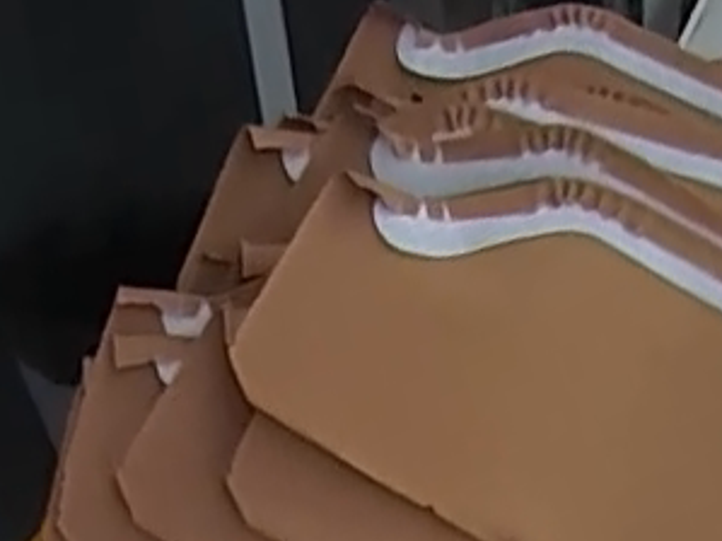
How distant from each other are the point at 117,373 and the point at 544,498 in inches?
4.86

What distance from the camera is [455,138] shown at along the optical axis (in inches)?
15.70

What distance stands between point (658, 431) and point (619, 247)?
0.051 m

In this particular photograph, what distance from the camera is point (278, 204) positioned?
41.5 centimetres

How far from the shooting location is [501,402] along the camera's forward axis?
36.3cm

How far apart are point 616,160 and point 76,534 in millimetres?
183

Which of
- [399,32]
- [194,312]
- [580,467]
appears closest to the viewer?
[580,467]

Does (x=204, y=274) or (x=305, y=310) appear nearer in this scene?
(x=305, y=310)

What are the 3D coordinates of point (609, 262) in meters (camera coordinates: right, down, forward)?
(0.067, -0.002, 0.370)

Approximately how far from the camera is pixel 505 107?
398mm

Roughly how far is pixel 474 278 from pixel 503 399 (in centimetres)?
3.3

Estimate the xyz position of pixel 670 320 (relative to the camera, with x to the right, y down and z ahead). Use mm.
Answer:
(83, 13, 365)

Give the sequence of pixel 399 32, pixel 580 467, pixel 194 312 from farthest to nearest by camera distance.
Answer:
pixel 399 32 > pixel 194 312 > pixel 580 467

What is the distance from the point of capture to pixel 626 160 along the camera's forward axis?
39.3 centimetres

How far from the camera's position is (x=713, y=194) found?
1.280 ft

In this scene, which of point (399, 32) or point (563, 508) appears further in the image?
point (399, 32)

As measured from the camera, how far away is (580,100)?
40.9 centimetres

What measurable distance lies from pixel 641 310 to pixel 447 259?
0.054 metres

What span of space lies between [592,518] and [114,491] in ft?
0.430

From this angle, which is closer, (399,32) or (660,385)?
(660,385)

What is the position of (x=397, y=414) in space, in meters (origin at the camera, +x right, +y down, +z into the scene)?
(0.010, 0.037, 0.360)

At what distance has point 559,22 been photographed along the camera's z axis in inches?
17.07

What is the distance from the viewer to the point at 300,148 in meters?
0.400
